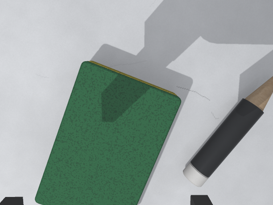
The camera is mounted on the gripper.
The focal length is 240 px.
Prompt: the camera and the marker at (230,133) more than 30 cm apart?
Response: nope

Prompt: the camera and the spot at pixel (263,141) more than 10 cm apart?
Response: yep

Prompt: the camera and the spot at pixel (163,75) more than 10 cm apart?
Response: yep

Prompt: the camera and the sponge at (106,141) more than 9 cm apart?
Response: yep

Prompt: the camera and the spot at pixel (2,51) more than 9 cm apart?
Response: yep

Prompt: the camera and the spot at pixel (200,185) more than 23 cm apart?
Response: nope

